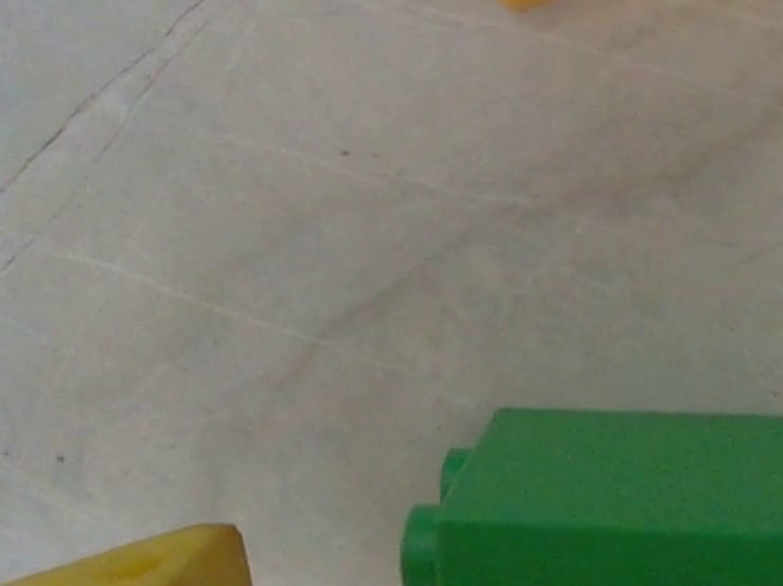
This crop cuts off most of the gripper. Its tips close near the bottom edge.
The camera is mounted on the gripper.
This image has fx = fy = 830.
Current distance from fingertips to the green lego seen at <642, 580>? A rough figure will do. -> Approximately 2 centimeters.
